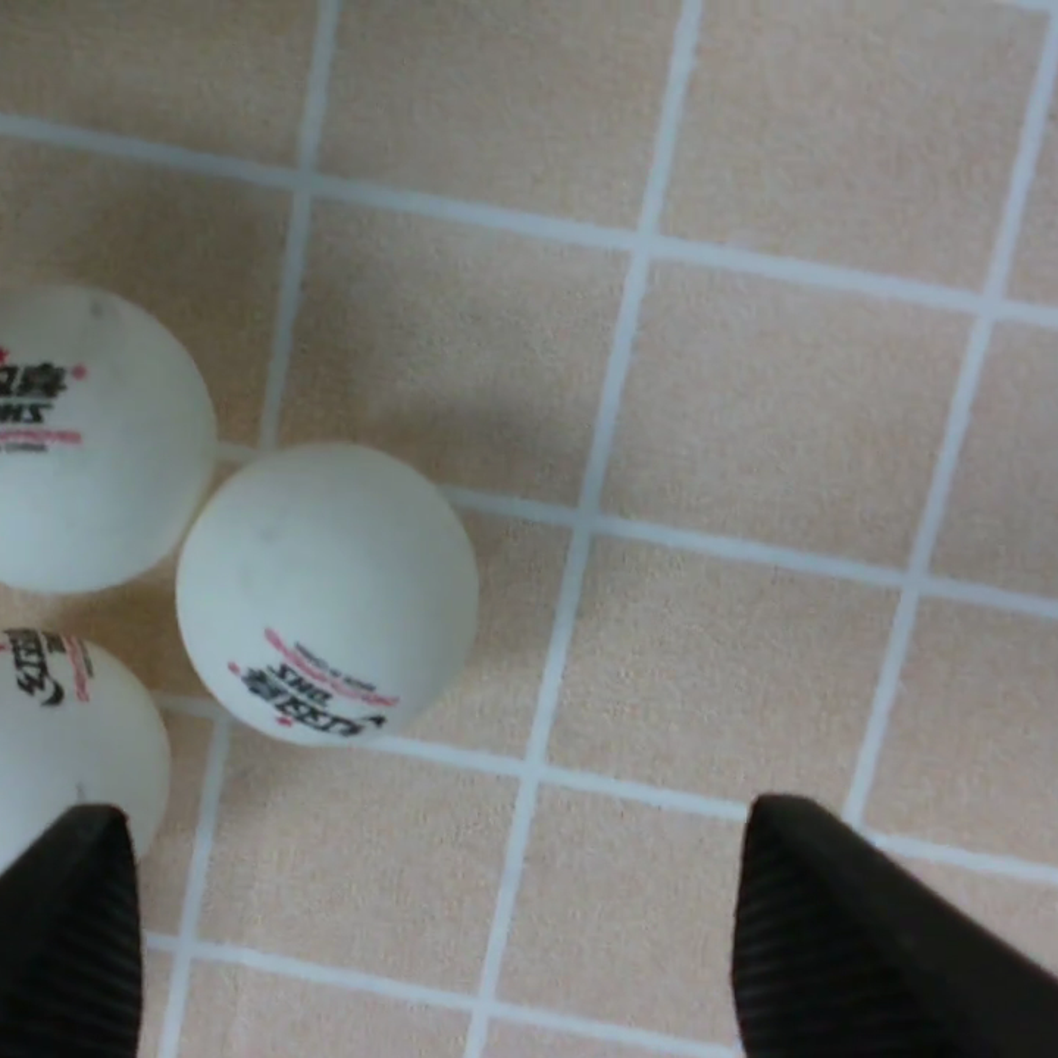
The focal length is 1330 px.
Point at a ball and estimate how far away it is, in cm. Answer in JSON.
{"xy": [329, 556], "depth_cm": 15.6}
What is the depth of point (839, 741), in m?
0.196
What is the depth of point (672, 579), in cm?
19.1
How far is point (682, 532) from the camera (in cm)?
19.0
